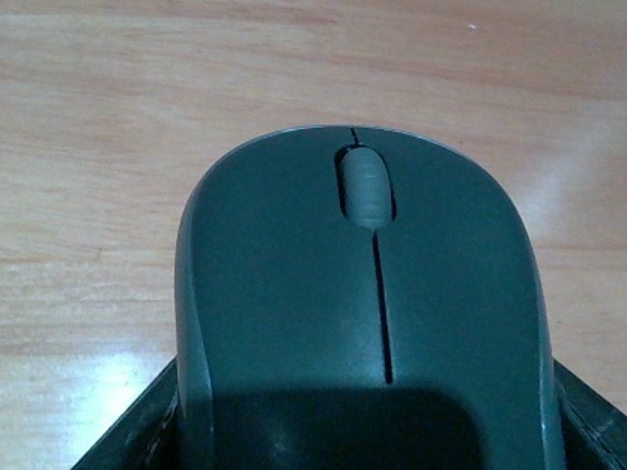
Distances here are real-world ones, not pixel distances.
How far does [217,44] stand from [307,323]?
0.136 m

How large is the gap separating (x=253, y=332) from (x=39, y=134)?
0.104 metres

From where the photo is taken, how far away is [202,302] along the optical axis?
0.082 meters

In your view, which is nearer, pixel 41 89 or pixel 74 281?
pixel 74 281

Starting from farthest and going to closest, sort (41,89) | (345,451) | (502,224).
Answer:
(41,89) → (502,224) → (345,451)

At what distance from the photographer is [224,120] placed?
0.170 metres

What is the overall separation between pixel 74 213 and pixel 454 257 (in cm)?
9.3

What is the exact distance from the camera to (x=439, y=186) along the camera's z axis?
98 millimetres

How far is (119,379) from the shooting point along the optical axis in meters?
0.119

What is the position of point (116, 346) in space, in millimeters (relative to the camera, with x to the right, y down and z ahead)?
(-41, 23, 123)

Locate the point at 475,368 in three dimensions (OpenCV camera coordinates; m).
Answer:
(0.021, 0.018, 0.079)

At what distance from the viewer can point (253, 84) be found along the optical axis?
182 mm

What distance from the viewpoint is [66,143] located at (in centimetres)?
15.2

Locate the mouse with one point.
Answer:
[369, 317]

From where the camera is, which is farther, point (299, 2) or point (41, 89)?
point (299, 2)

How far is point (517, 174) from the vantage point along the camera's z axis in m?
0.183

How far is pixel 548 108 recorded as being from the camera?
8.17 inches
